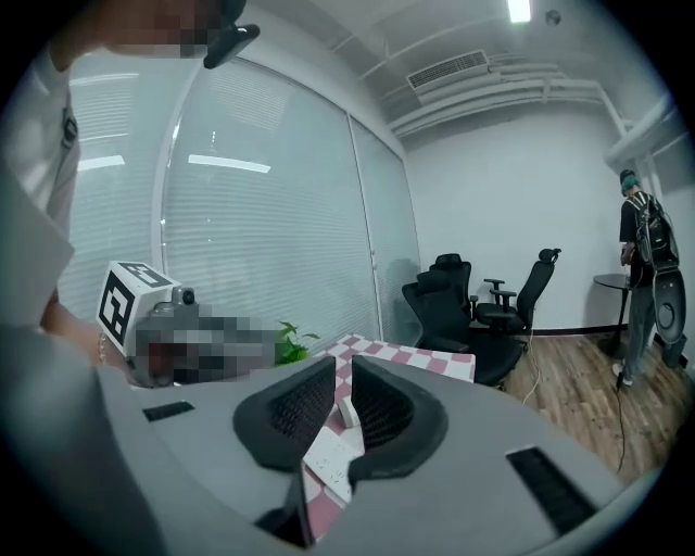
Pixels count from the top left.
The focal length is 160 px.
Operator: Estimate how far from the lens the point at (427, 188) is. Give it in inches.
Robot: 79.7 inches
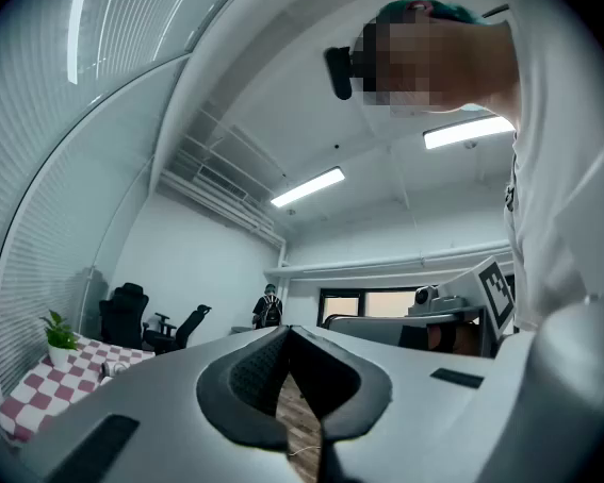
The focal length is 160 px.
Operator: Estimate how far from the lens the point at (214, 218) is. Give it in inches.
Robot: 120.3 inches
